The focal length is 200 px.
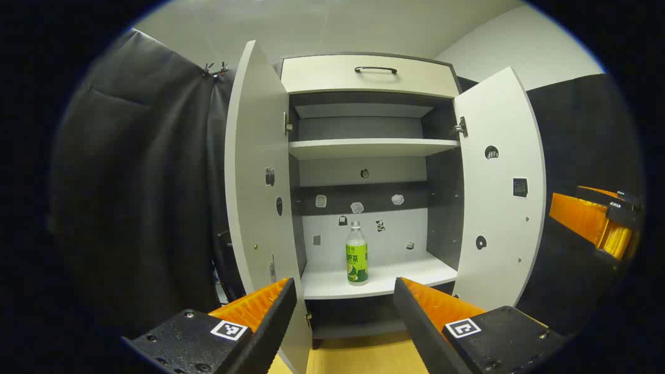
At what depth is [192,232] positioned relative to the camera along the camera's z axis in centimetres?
60.7

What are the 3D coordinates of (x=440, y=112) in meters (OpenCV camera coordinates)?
(0.344, -0.280, 0.538)

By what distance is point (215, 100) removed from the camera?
2.488 feet

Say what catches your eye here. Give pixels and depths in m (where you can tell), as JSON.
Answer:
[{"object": "dark handle", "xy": [376, 69], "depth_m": 0.443}, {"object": "floor", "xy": [357, 366]}]

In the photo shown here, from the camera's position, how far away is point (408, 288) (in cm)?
11.7

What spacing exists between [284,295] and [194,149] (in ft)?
2.60

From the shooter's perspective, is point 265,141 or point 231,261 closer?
point 265,141

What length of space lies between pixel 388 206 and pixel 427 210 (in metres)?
0.16

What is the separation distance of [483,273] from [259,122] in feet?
1.93

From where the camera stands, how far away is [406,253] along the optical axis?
717 millimetres

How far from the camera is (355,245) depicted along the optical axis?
0.50 metres

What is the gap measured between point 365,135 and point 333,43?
1.50 metres

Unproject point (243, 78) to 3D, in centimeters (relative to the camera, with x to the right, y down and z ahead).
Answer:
(-11.5, -15.7, 20.4)

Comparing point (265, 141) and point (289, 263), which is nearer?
point (265, 141)

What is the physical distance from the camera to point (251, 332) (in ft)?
0.22

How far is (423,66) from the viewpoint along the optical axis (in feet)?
1.43

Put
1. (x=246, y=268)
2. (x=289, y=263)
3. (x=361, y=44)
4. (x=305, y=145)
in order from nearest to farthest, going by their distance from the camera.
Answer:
(x=246, y=268), (x=289, y=263), (x=305, y=145), (x=361, y=44)

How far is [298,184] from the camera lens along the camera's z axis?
68.8 centimetres
